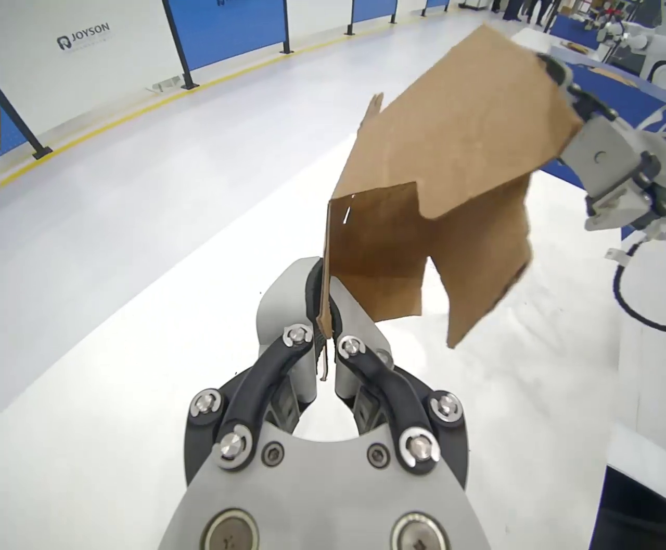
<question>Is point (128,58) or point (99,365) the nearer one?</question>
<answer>point (99,365)</answer>
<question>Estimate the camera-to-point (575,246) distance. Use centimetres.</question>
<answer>41.2 cm</answer>
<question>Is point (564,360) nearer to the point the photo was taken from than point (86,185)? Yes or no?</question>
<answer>yes</answer>
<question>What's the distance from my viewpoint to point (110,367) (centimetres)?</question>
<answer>28.6 cm</answer>
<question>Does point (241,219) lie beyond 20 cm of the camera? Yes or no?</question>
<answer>yes</answer>
